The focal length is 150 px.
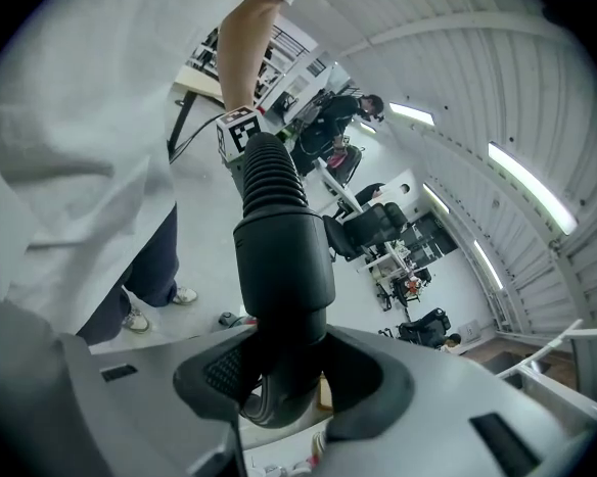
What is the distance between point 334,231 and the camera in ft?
5.451

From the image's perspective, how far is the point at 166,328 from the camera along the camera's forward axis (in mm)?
552

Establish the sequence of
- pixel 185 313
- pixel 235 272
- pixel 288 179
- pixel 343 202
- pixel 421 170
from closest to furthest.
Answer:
pixel 288 179
pixel 185 313
pixel 235 272
pixel 343 202
pixel 421 170

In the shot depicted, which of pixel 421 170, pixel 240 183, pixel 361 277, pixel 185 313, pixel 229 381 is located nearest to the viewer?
pixel 229 381

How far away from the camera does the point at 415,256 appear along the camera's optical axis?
4256mm

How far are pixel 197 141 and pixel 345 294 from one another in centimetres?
278.5

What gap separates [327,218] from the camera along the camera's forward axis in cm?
172.5

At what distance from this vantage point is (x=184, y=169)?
119.1cm

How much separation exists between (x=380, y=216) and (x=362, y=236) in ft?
1.122

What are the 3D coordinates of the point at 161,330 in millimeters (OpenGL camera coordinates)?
(-688, -448, -527)

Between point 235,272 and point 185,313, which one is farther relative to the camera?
point 235,272

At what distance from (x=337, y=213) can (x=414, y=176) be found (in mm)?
4073

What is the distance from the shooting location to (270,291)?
0.266 ft

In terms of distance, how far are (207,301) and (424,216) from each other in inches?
264.87

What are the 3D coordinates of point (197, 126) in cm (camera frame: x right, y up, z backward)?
(-141.0, 164.2, -171.1)

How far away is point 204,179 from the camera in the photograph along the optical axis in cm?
132.3

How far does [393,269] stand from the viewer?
3427 millimetres

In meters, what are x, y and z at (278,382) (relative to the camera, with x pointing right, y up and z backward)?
(-0.013, -0.099, -0.080)

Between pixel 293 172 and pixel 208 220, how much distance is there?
1237 mm

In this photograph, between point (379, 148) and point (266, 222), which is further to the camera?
point (379, 148)

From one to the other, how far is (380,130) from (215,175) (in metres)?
5.310

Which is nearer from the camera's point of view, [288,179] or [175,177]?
[288,179]

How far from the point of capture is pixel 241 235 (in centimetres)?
9.0
